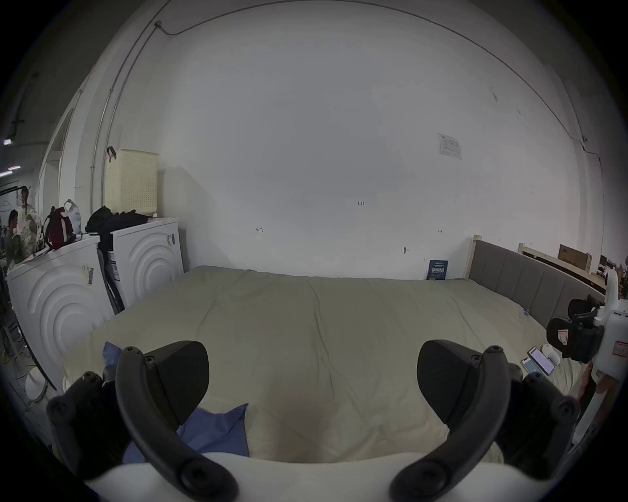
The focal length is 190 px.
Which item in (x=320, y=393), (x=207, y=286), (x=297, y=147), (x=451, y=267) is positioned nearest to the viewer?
(x=320, y=393)

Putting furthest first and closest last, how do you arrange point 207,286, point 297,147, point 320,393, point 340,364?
point 297,147 → point 207,286 → point 340,364 → point 320,393

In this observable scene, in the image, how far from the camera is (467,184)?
3.362 ft

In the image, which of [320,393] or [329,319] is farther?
[329,319]

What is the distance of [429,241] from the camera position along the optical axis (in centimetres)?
114.7

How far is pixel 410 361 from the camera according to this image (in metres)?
0.460

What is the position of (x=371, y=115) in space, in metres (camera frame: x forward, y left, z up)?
(0.967, -0.372, 0.889)

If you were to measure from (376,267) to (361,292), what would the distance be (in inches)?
13.36

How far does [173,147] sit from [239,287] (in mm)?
1273

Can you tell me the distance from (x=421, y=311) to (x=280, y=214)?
962 millimetres

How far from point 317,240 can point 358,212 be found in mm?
314

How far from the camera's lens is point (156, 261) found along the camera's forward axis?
2.845ft

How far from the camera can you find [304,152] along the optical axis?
105.5 cm

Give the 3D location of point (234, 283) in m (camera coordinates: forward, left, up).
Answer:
(0.930, 0.431, -0.170)

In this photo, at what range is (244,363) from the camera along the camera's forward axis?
440mm

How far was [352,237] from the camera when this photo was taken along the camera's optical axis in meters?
1.166

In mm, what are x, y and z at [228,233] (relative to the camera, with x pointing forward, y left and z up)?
(1197, 595, 125)

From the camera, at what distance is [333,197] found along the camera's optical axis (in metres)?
1.114

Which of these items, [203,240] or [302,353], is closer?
[302,353]

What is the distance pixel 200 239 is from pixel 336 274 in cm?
101.8

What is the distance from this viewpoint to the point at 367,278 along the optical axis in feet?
4.011

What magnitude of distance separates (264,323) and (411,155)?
128.0cm

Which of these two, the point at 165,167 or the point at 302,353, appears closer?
the point at 302,353
